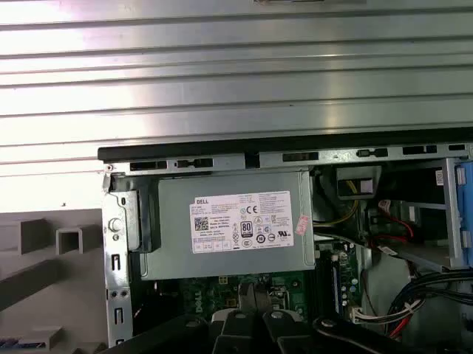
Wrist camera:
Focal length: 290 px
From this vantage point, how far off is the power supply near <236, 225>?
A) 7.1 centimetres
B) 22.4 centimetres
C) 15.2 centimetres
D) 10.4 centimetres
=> B
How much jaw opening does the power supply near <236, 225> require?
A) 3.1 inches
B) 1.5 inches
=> A
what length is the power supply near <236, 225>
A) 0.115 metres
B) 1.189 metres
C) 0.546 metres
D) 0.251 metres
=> A
